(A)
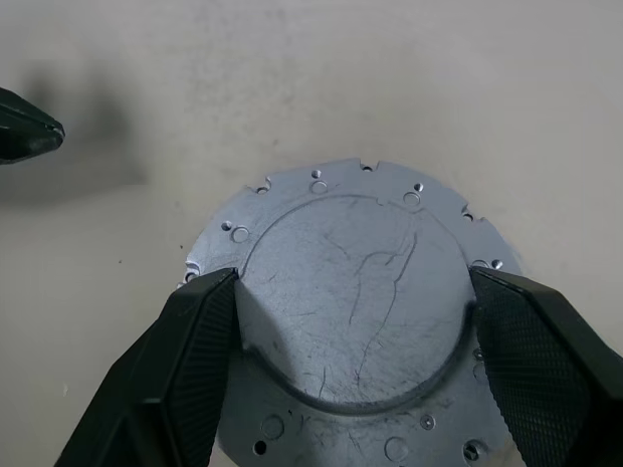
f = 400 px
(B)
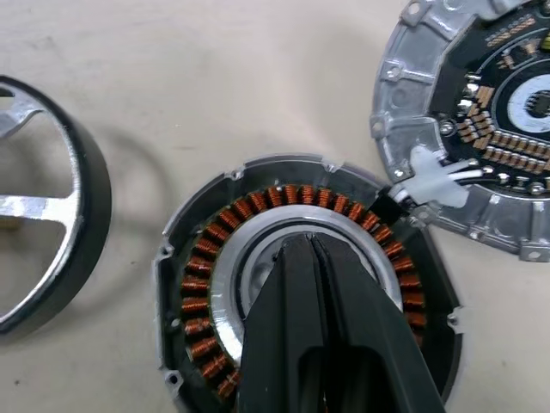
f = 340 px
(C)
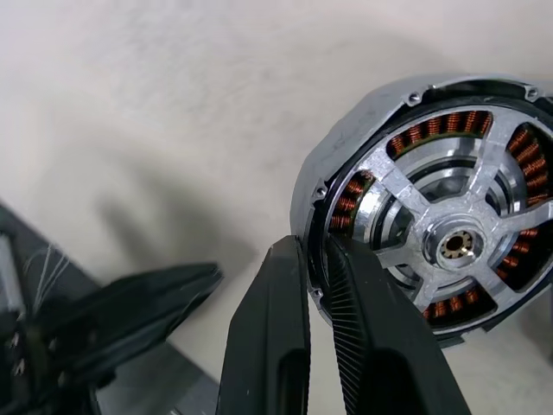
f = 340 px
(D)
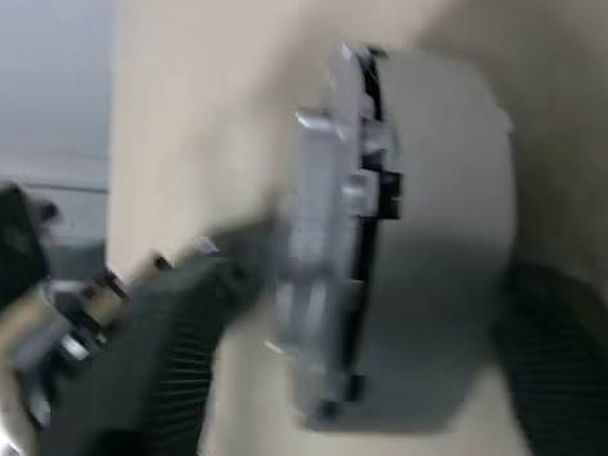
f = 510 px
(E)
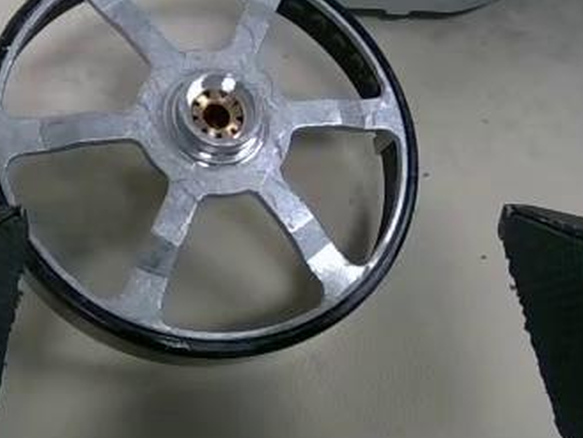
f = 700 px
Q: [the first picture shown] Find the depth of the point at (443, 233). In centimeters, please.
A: about 10.2 centimeters
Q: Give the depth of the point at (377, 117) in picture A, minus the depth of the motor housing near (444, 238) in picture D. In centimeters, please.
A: 9.2 centimeters
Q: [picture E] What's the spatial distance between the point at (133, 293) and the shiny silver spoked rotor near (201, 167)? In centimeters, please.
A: about 2.5 centimeters
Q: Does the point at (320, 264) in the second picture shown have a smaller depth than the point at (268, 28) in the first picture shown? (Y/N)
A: Y
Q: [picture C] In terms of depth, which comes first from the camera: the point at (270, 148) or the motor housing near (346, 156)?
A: the motor housing near (346, 156)
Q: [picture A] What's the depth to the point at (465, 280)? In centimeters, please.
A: about 9.7 centimeters
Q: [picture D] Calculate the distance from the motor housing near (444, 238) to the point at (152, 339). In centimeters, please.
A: about 4.8 centimeters
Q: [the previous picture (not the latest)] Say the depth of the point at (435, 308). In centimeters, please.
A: about 8.7 centimeters
